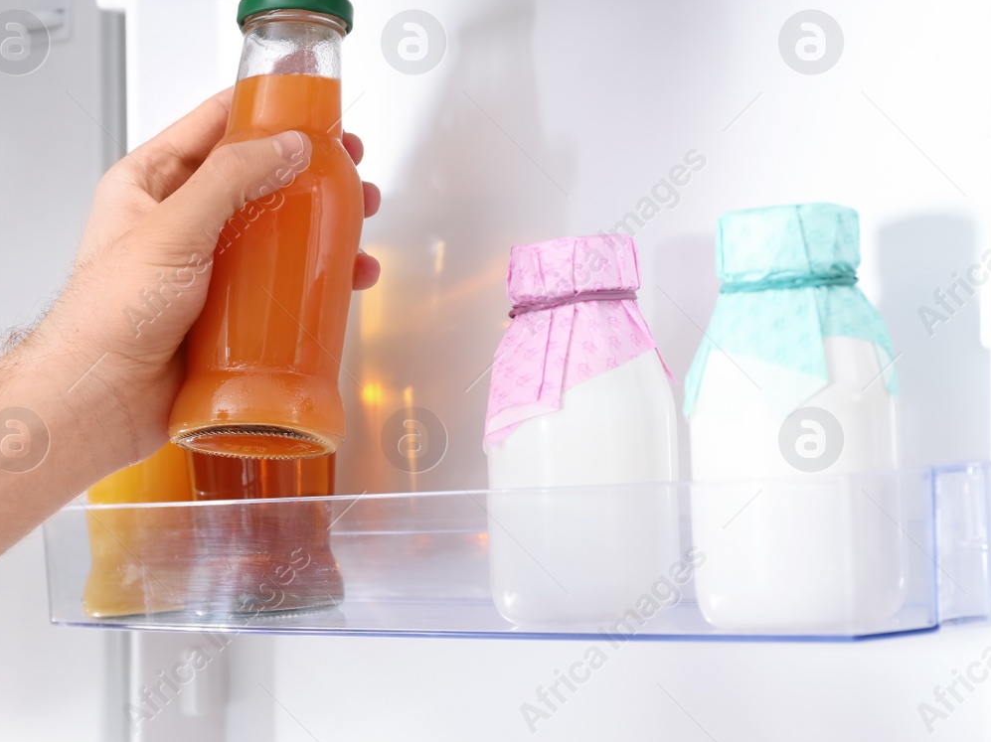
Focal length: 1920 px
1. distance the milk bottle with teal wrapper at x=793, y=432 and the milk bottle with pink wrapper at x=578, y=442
0.10 m
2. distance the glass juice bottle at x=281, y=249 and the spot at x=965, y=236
0.30 m
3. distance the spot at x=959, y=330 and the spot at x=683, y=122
0.17 m
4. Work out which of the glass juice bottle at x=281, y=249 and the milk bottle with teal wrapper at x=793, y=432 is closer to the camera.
The milk bottle with teal wrapper
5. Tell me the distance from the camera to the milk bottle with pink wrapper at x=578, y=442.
0.81 m
